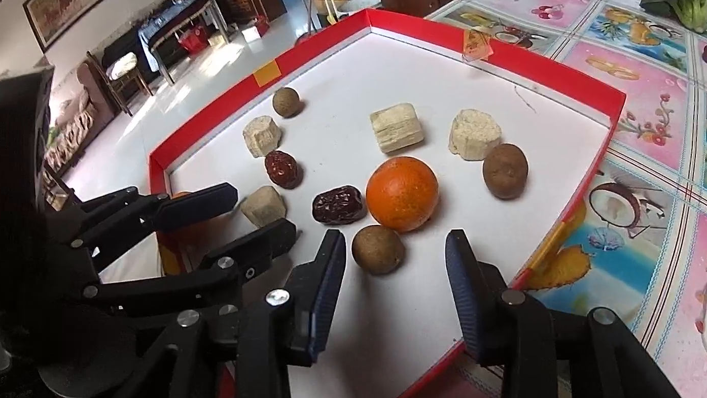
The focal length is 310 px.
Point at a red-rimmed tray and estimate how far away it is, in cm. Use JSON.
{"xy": [591, 83], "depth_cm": 17.0}
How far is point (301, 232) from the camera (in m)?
0.16
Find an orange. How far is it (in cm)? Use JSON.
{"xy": [402, 193], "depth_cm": 13.0}
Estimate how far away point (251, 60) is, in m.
2.46
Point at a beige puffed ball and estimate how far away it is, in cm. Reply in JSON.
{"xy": [264, 207], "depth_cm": 15.9}
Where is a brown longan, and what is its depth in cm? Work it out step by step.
Position in the image: (377, 249)
Edge pixels: (360, 267), (396, 232)
Apparent size = √((396 − 360)² + (267 − 232)²) = 50 px
Physical size ≈ 2.2 cm
Distance from the camera = focal length × physical size / apparent size = 310 × 2.2 / 50 = 13.6 cm
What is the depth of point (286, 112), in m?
0.23
